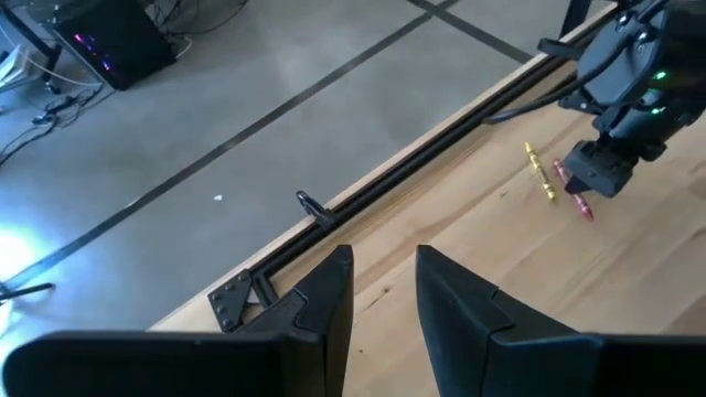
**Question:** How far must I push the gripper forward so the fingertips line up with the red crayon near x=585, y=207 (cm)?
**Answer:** 30.8 centimetres

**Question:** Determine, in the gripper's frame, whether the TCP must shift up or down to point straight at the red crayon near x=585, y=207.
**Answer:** down

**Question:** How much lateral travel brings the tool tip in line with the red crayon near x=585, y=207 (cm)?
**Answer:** 26.9 centimetres to the right

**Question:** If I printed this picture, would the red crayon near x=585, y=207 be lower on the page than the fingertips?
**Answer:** no

